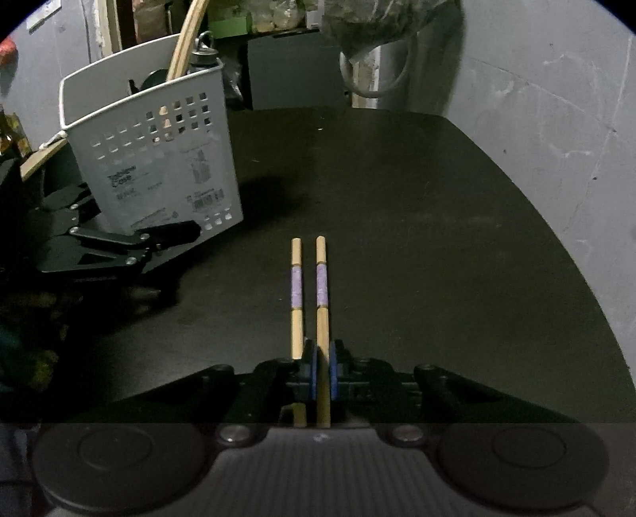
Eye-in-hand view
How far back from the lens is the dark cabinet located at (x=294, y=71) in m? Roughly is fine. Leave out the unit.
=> 0.92
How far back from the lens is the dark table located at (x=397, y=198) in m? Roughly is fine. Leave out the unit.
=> 0.30
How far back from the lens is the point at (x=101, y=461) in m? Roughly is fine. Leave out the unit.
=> 0.04
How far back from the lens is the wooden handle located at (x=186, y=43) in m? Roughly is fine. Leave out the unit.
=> 0.16
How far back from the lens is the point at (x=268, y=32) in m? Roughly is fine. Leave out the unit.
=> 1.34
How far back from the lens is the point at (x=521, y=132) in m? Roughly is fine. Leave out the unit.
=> 0.29
